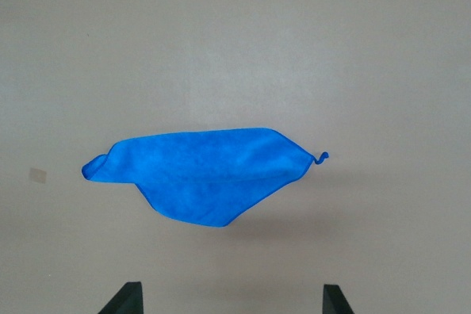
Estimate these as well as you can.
Question: How far must I push the gripper forward so the fingertips line up with the plush bright blue cloth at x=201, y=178?
Options: 73.8 centimetres | 143.3 centimetres | 278.3 centimetres | 38.0 centimetres
Answer: 38.0 centimetres

Question: Estimate the vertical offset, in the gripper's own frame, from the end-effector axis to the plush bright blue cloth.
Answer: 1.8 centimetres up

Question: What left-right shift would put the TCP in line with the plush bright blue cloth?
Options: 8.0 centimetres to the right | 8.0 centimetres to the left
Answer: 8.0 centimetres to the left

